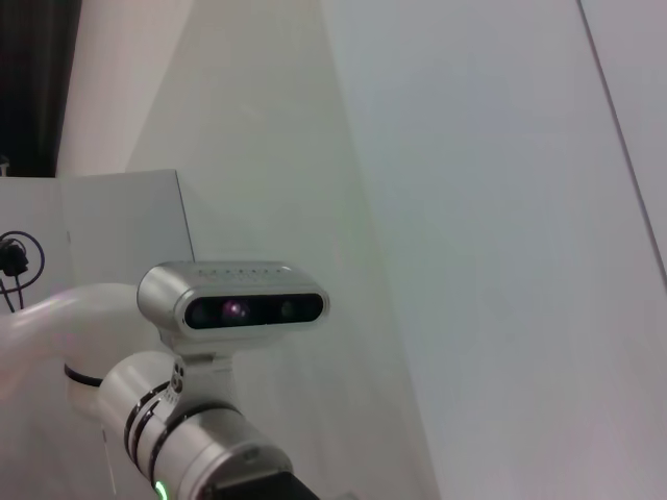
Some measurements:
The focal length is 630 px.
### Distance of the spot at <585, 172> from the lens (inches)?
About 22.7 inches.

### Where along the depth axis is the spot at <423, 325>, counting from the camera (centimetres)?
Around 84.0 centimetres.

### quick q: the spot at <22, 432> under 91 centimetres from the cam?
Nope.

